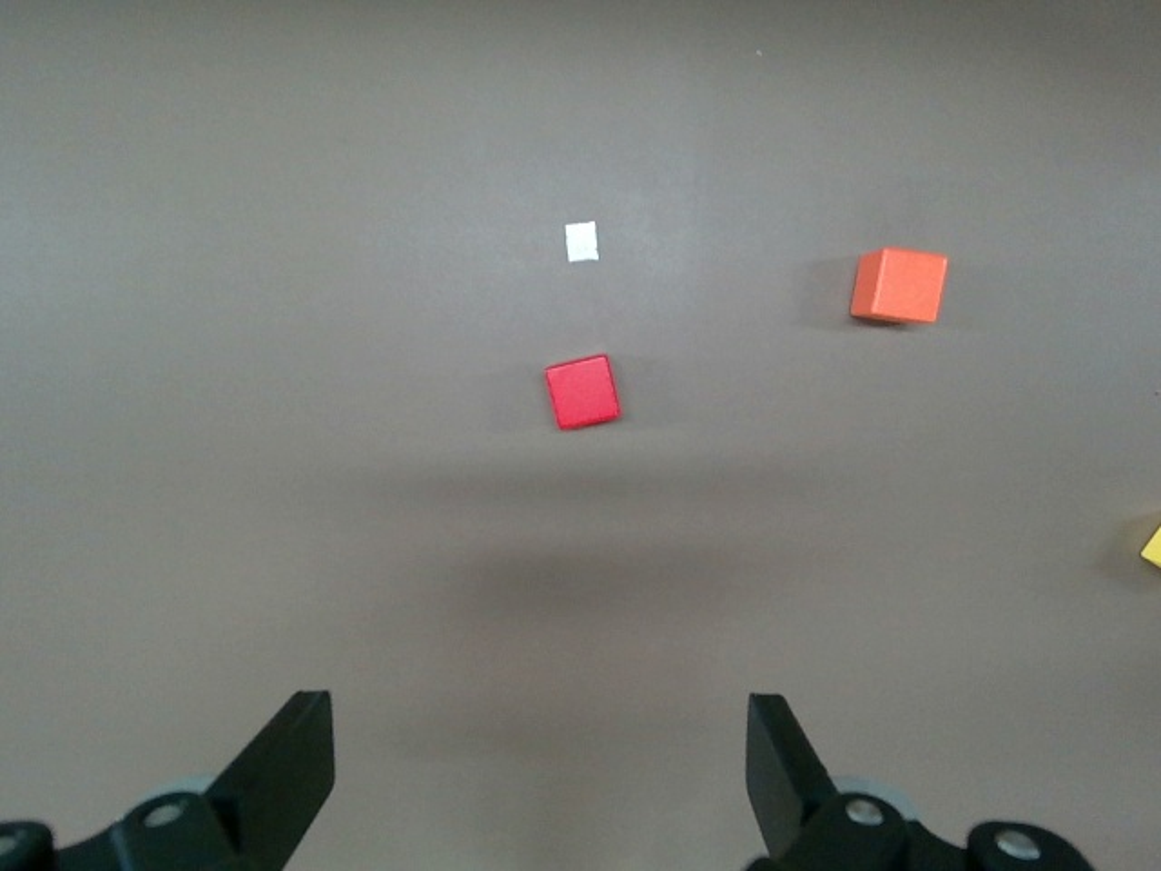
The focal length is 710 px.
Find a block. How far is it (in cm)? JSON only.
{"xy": [897, 282], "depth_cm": 51.2}
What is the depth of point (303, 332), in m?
0.57
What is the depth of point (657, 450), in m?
0.58
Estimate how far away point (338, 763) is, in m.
0.63
